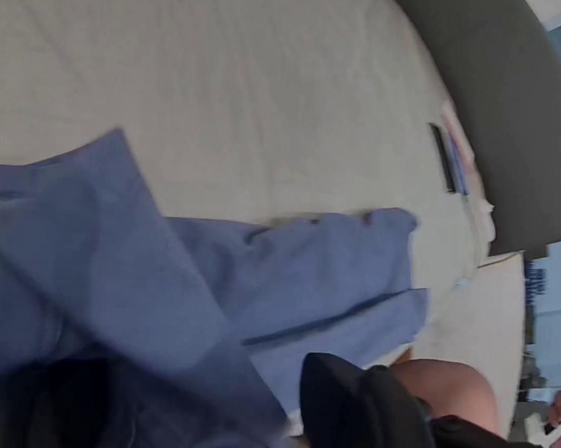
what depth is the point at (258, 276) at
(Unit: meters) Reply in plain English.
About 0.185 m.
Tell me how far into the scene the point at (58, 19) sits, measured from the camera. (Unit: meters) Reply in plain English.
0.128 m or so.
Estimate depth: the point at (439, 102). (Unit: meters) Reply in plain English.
I'd estimate 0.772 m.
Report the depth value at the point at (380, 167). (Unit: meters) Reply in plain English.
I'd say 0.359 m.
